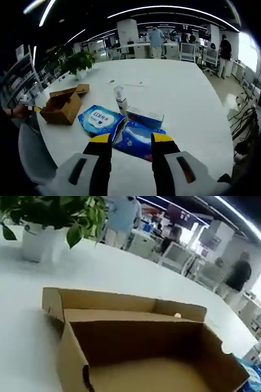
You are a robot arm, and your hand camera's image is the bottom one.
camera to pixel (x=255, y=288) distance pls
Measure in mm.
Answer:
Approximately 4186 mm
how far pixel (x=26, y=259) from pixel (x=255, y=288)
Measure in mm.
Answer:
Approximately 5326 mm
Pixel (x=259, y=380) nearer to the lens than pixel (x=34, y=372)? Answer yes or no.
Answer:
No
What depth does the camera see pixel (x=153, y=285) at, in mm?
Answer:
Approximately 723 mm
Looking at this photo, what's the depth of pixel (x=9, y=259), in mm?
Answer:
Approximately 470 mm
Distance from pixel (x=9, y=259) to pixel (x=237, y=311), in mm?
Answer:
Approximately 4800 mm
